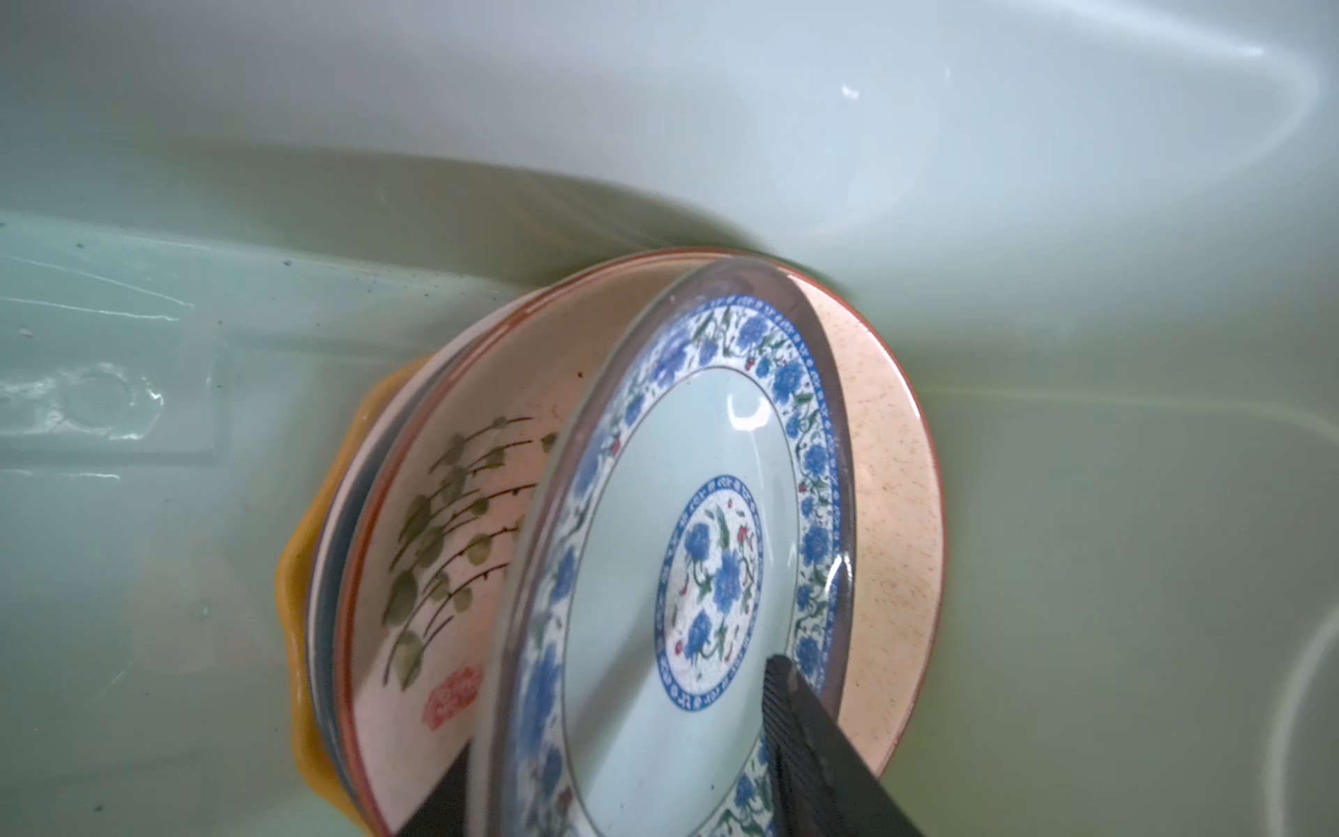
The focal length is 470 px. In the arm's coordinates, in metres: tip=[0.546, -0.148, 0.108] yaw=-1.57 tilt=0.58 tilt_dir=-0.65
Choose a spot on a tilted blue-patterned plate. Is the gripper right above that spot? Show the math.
Tilted blue-patterned plate: at (689, 579)
Where the gripper would land: (639, 657)
Error right in the picture ≈ 0.016 m
Error up in the picture ≈ 0.011 m
Picture right, in the arm's axes = (cos(yaw), sin(yaw)) = (cos(-1.57), sin(-1.57)) = (0.001, -1.000)
Picture up, in the arm's axes = (-sin(yaw), cos(yaw)) = (1.000, 0.001)
Move = error right × picture right + error up × picture up = 0.016 × (0.001, -1.000) + 0.011 × (1.000, 0.001) = (0.011, -0.016) m
Goal = tip + move = (0.546, -0.148) + (0.011, -0.016) = (0.557, -0.164) m
Length of the move = √(0.011² + (-0.016)²) = 0.019 m
Lined up (within 0.02 m)? 0.019 < 0.02, so yes
